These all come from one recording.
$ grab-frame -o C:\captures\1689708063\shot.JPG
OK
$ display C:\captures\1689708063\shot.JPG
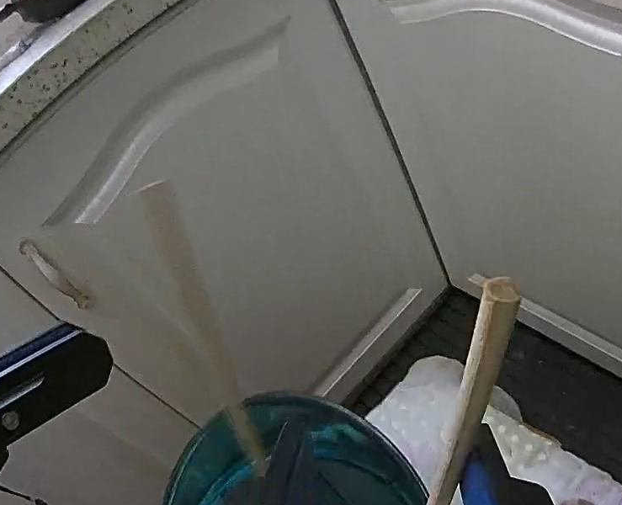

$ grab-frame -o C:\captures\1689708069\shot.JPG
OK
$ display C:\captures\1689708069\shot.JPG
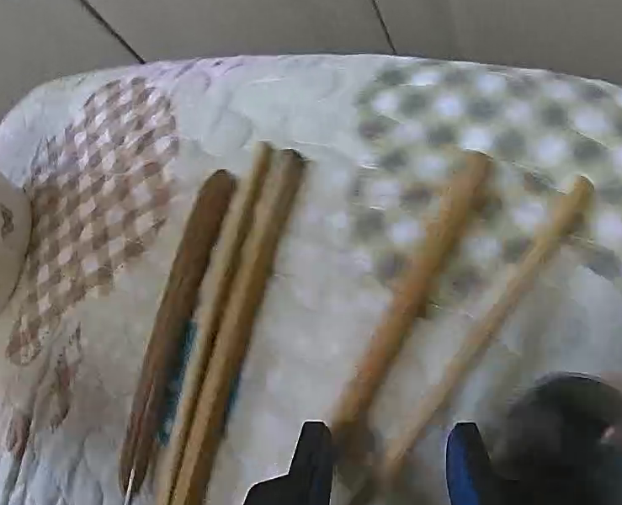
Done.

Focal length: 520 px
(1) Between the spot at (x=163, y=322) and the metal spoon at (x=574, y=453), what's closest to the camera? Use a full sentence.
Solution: Measured from the camera, the closer of the spot at (x=163, y=322) and the metal spoon at (x=574, y=453) is the metal spoon at (x=574, y=453).
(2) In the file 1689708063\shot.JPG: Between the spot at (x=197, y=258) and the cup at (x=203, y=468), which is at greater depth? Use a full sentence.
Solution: Comparing the cup at (x=203, y=468) and the spot at (x=197, y=258), the more distant object is the spot at (x=197, y=258).
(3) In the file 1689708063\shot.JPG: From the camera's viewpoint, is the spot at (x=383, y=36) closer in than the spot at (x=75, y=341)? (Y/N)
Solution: N.
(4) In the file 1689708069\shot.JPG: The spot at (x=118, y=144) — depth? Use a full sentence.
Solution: In camera coordinates, the spot at (x=118, y=144) has a depth of 23.0cm.
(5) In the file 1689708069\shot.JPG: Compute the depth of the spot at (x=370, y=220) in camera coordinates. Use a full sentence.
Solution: The estimated depth of the spot at (x=370, y=220) from the camera is 15.7cm.
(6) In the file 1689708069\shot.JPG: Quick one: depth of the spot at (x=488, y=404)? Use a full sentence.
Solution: Looking through the camera, the spot at (x=488, y=404) is about 12.2cm away.
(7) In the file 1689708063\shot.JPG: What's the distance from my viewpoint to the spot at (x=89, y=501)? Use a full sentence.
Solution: The z-distance from the camera to the spot at (x=89, y=501) is 59.9cm.
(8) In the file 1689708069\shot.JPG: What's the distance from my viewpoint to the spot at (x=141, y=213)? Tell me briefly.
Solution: The depth of the spot at (x=141, y=213) is 20.4cm.
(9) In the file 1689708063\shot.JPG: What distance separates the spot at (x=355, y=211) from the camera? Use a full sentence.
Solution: The range from the camera to the spot at (x=355, y=211) is 72.7cm.
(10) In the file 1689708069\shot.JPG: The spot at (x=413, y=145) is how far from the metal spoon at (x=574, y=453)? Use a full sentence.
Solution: The real-world distance between the metal spoon at (x=574, y=453) and the spot at (x=413, y=145) is approximately 10.5cm.
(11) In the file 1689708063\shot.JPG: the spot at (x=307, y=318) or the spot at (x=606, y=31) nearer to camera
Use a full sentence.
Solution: In the depth comparison of the spot at (x=307, y=318) and the spot at (x=606, y=31), the closer one is the spot at (x=606, y=31).
